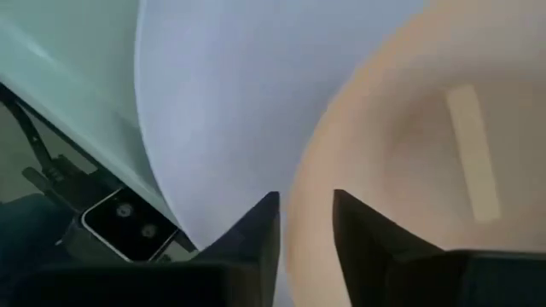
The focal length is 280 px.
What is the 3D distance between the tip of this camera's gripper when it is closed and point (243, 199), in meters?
0.07

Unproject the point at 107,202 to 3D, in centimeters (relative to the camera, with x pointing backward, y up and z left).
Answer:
(-15.2, -2.7, 9.5)

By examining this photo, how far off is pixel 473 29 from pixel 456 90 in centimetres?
2.8

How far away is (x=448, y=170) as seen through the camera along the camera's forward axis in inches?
5.78

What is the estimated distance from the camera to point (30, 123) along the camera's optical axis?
16.4 centimetres

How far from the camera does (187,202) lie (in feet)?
0.51

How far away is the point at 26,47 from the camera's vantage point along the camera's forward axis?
151 mm

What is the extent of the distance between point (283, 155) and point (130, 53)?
10.7cm

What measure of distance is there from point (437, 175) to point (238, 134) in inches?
4.42

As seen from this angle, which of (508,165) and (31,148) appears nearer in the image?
(508,165)

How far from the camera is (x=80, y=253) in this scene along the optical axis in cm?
14.7

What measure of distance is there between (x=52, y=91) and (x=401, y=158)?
197 millimetres

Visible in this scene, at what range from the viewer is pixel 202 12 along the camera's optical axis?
0.14 metres

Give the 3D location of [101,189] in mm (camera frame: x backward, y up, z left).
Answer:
(-157, -20, 101)

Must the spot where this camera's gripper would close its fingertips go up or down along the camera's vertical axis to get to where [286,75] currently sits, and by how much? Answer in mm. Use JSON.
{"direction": "up", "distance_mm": 60}

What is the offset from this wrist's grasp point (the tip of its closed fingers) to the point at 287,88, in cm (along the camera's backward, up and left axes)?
(-4.0, 5.4, 0.6)

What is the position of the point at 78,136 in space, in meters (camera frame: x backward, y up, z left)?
(-0.158, 0.010, 0.116)

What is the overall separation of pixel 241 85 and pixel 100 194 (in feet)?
0.33

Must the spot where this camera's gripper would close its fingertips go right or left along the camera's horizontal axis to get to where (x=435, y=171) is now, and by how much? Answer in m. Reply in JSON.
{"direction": "right", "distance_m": 0.074}

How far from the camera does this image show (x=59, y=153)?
0.16m

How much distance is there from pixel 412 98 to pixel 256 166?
0.09 metres

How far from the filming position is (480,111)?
0.13 metres

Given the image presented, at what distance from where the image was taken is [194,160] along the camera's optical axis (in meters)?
0.16
